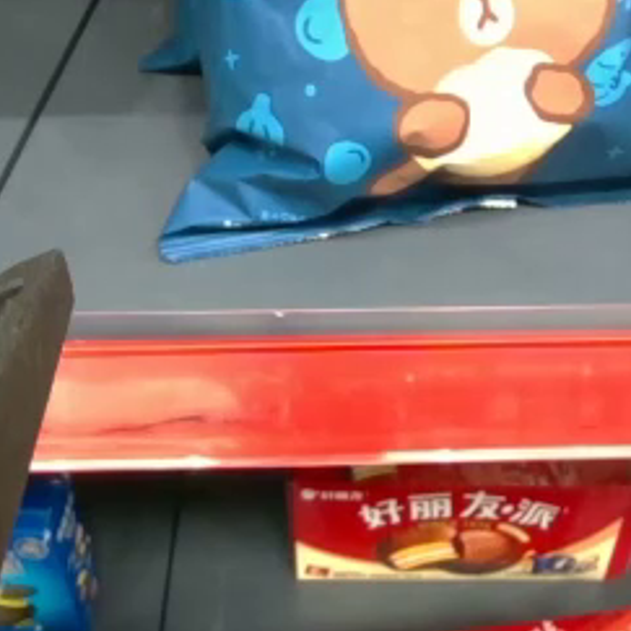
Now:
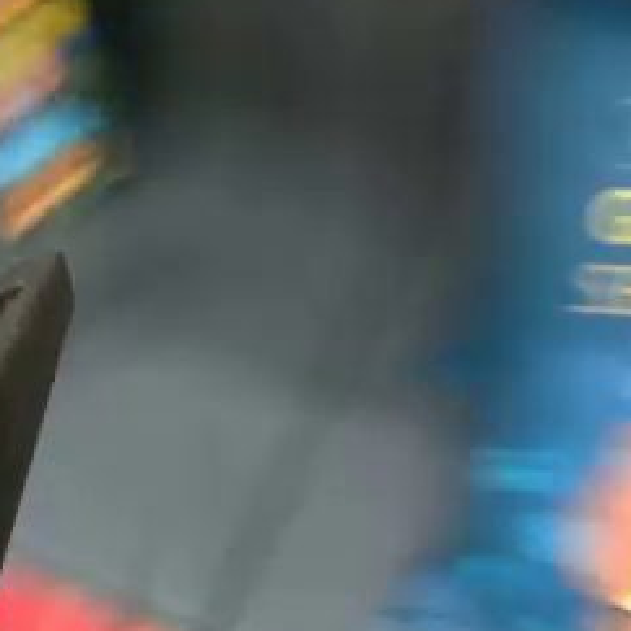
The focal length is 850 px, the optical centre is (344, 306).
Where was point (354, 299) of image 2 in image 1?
[49, 49]
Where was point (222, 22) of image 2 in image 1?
out of view
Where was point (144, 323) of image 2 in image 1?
out of view
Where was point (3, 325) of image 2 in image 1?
on the gripper
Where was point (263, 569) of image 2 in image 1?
out of view
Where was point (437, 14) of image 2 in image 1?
out of view
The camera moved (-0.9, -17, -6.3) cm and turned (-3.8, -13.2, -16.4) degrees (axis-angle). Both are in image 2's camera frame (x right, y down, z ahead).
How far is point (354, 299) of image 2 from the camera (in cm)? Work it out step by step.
Same point in image 1: (49, 49)
Lens distortion: small
Corrected for the turn = (49, 49) rotated by (3.8, 13.2, 16.4) degrees = (338, -46)
Shift in y = -46 - 299 = -345 px
Pixels from centre = -46 - 306 = -352 px
Depth = (focal length * move down - pixels from centre * move ahead) / shift = (850 * (-17) - (-352) * (-6.3)) / (-345) = (-14450 - 2217.6) / (-345) = -16667.6 / (-345) = 48.3 cm
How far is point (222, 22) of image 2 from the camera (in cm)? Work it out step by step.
Same point in image 1: out of view, so can't triangulate
Depth by eye ≈ 46.9 cm
